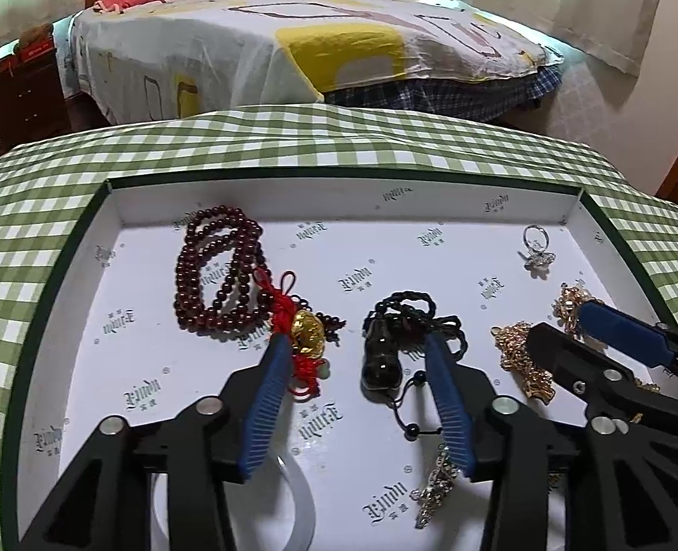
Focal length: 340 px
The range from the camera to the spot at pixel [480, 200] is 21 centimetres.
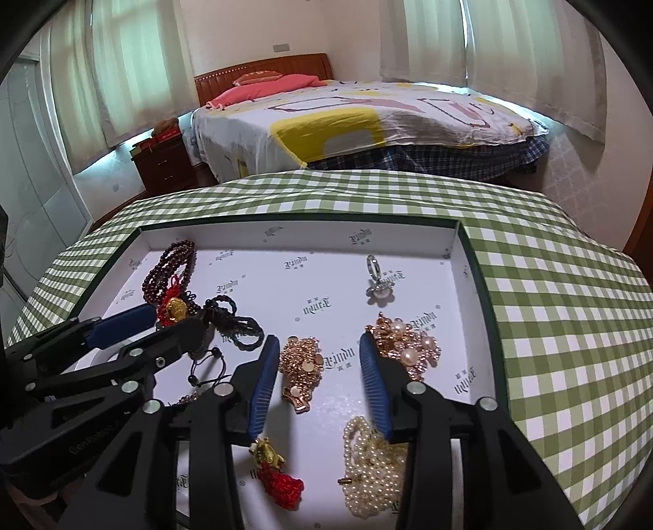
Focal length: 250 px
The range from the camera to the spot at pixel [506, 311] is 14 centimetres.
